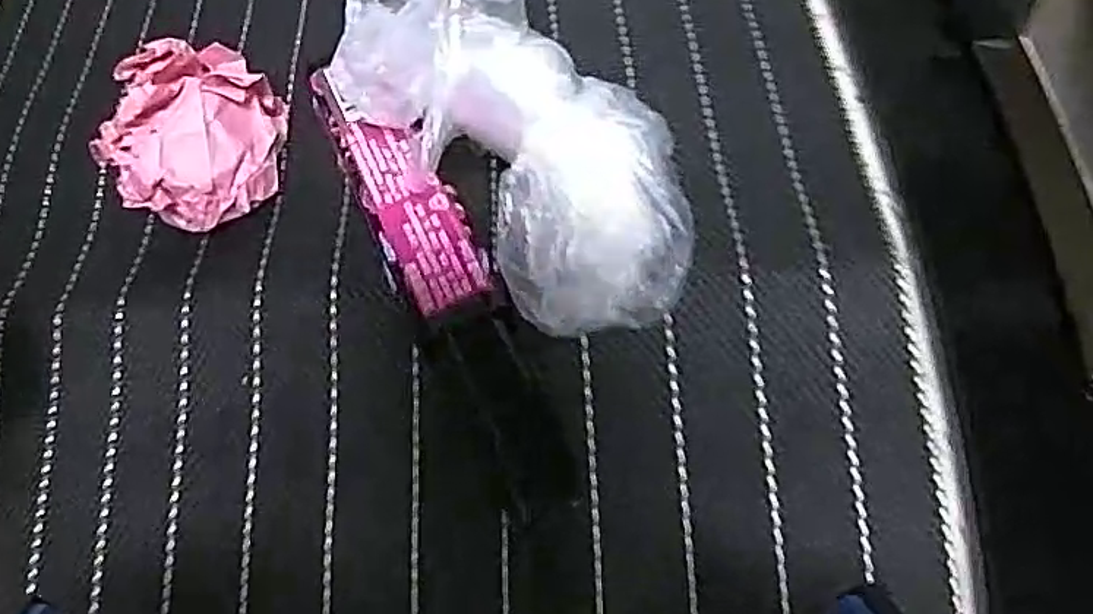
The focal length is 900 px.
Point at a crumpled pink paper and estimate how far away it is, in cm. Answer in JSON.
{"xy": [193, 135], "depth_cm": 21.8}
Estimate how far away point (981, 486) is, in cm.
17.5
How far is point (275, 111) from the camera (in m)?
0.243
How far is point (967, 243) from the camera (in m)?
0.200
